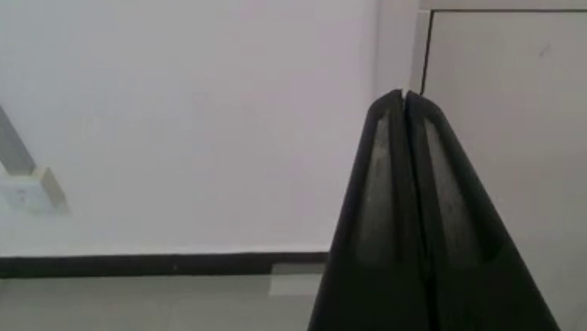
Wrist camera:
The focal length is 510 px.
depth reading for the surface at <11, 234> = 82.1 centimetres
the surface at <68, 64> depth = 60.2 centimetres
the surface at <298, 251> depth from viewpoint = 83.1 centimetres
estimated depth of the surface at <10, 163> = 69.8 centimetres
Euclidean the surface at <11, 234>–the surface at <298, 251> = 43.0 centimetres
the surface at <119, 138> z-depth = 67.7 centimetres
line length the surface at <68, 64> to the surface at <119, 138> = 11.5 centimetres
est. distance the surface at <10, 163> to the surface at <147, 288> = 29.3 centimetres
